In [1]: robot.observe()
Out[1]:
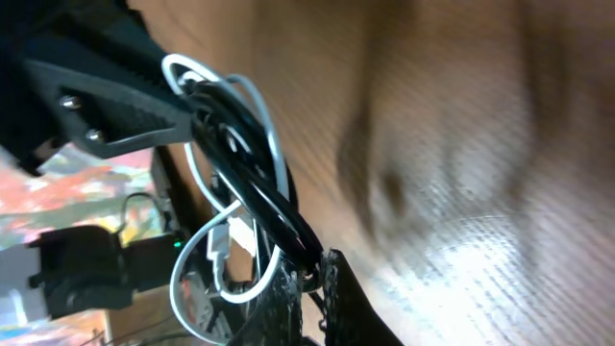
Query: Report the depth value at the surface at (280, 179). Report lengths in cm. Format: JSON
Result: {"estimate_cm": 11.9}
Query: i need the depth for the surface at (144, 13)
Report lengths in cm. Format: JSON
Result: {"estimate_cm": 56.3}
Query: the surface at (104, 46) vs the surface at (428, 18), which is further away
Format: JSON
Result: {"estimate": "surface at (428, 18)"}
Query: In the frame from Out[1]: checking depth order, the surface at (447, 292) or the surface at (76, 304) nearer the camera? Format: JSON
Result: {"estimate": "surface at (447, 292)"}
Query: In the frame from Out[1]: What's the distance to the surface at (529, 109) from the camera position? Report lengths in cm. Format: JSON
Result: {"estimate_cm": 12.7}
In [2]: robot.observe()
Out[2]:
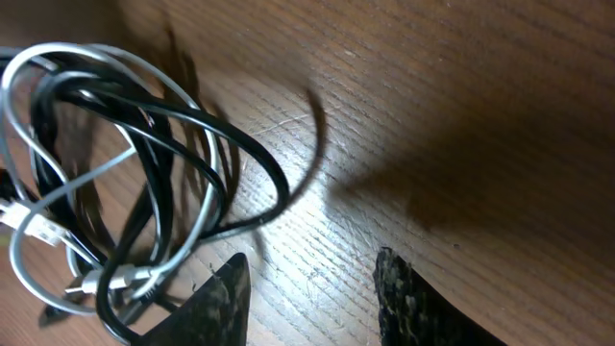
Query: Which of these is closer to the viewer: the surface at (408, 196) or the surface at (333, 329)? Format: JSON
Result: {"estimate": "surface at (408, 196)"}
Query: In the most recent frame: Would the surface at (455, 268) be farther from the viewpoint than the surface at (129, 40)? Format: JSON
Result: {"estimate": false}
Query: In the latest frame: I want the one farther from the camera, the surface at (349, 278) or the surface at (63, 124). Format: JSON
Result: {"estimate": "surface at (63, 124)"}
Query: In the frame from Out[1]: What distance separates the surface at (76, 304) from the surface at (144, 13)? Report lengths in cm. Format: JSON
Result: {"estimate_cm": 49.6}
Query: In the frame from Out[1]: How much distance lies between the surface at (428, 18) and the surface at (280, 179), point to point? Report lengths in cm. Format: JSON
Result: {"estimate_cm": 11.4}
